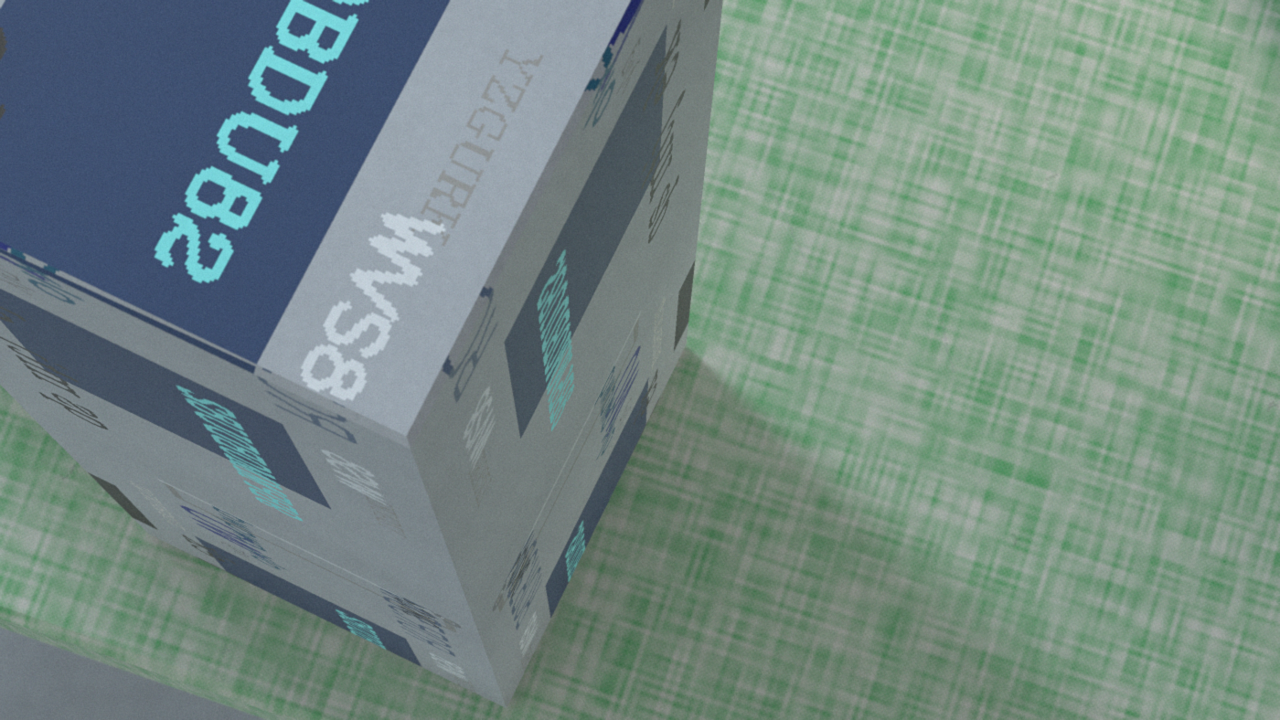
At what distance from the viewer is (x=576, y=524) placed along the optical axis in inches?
16.94

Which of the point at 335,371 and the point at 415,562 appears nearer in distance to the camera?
the point at 335,371

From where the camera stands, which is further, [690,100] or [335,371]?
[690,100]

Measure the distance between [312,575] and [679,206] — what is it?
83mm

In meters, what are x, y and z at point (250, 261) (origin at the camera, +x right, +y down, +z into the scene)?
(-0.036, -0.009, 0.248)

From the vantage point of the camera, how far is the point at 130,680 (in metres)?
1.135

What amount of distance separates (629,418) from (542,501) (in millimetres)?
69

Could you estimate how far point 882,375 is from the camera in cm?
47.5

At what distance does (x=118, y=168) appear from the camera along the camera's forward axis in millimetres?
250

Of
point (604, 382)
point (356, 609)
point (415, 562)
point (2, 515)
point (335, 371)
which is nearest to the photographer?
point (335, 371)

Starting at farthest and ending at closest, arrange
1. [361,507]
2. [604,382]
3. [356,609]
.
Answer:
[356,609] → [604,382] → [361,507]

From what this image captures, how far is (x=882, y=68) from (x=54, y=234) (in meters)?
0.262

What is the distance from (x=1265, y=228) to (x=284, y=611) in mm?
187

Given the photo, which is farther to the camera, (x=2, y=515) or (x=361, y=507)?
(x=2, y=515)

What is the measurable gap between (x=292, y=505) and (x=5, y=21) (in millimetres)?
92

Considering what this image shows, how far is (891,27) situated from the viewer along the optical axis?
490 millimetres

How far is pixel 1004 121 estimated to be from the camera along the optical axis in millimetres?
486

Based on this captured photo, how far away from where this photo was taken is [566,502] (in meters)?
0.400

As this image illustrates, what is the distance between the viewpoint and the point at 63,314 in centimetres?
26.7

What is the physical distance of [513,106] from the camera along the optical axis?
25.2 cm

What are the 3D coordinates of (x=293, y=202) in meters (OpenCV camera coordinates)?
(-0.032, -0.015, 0.250)

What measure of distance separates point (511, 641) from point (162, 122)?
0.179 meters

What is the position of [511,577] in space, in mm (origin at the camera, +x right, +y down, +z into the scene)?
(-18, 30, 374)
